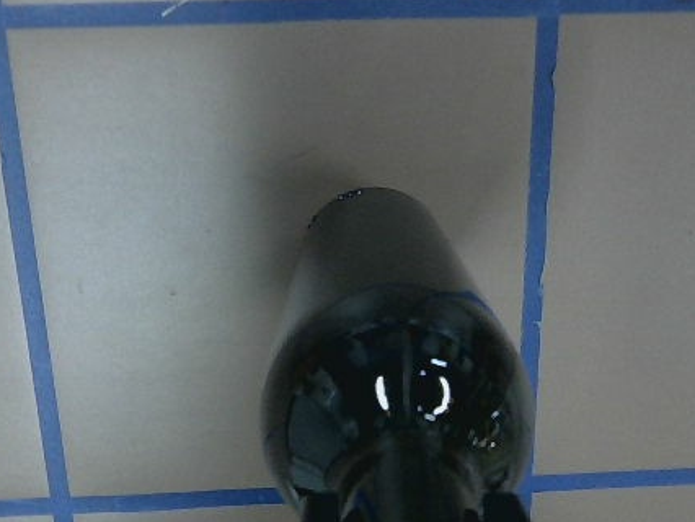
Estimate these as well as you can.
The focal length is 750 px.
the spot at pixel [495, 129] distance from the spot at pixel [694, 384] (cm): 16.9
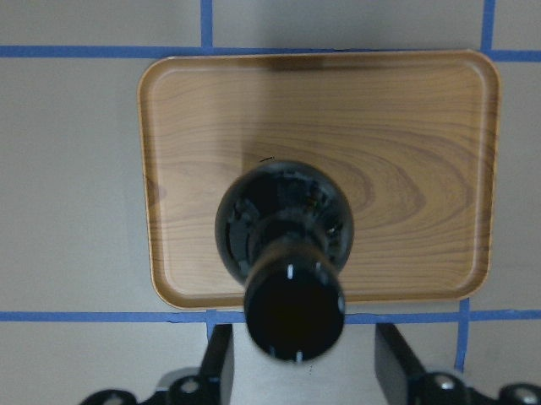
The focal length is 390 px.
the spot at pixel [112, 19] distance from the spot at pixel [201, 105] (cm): 10.2
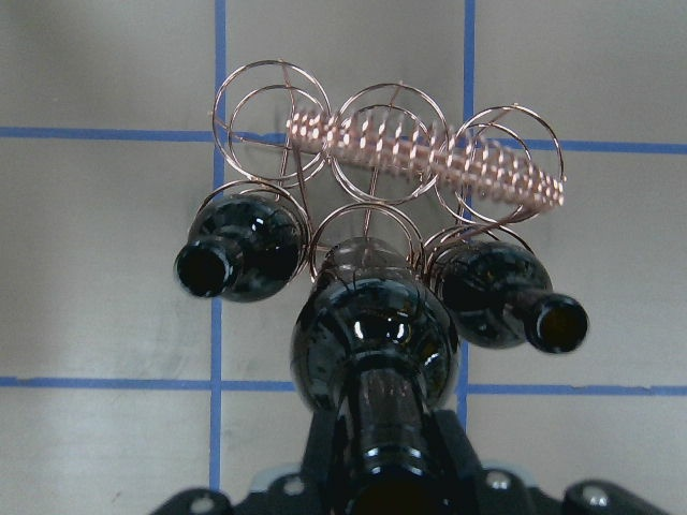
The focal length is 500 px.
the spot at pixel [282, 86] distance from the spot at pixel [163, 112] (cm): 11.5
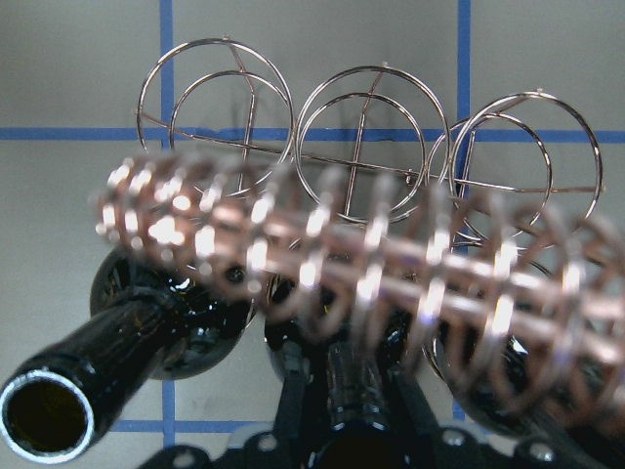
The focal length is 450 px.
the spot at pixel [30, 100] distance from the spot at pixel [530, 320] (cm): 39.6
